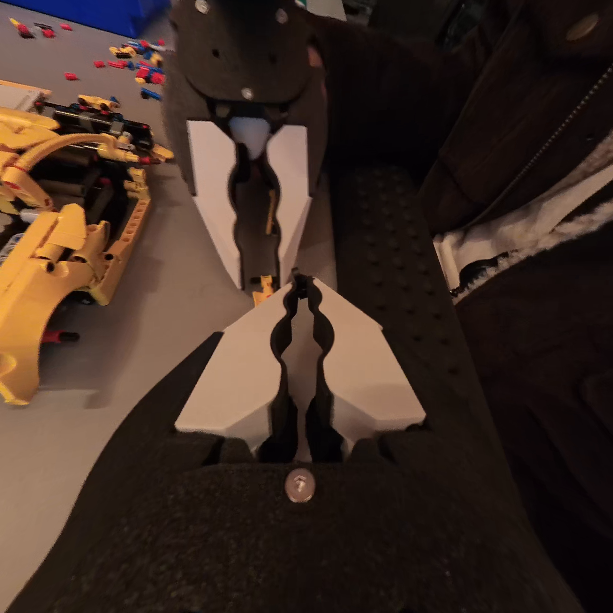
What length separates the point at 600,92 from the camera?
6.52 inches

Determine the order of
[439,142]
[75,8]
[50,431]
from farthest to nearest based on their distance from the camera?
[75,8] → [439,142] → [50,431]

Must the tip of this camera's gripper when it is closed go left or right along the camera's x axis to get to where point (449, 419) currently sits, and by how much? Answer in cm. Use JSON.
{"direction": "right", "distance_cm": 3.6}

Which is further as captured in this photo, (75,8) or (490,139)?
(75,8)

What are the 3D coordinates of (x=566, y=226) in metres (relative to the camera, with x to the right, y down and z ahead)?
(0.192, -0.059, 0.190)

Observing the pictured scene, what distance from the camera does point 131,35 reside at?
356 mm

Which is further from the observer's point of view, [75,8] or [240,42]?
[75,8]

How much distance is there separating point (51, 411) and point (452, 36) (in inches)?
113.73

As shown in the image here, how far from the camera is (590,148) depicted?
17.8cm

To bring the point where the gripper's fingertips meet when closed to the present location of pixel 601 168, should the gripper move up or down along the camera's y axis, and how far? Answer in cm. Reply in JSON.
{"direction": "up", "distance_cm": 8.3}

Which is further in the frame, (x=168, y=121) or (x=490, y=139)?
(x=490, y=139)

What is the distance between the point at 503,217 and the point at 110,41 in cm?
53.4

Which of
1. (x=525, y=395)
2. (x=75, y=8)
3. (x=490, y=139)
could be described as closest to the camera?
(x=525, y=395)

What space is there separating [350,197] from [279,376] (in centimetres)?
22.6

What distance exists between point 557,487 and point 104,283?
310 mm

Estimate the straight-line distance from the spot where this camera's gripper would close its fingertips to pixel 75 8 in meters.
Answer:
0.510

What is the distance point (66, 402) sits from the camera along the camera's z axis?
0.448 feet

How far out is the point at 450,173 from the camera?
263 millimetres

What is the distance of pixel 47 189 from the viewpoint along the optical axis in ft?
0.568

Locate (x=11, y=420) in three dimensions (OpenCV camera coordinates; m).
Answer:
(-0.146, 0.057, 0.128)

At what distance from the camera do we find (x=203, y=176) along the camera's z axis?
0.509 feet

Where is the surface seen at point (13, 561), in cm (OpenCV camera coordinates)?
(-12.0, 10.5, 10.6)

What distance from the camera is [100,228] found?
14.9cm

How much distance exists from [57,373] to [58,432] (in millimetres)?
32

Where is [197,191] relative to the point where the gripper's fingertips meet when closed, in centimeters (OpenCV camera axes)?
(-6.6, -5.6, 0.4)

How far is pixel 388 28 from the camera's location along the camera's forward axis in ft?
3.126

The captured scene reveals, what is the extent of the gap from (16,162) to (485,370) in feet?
1.040
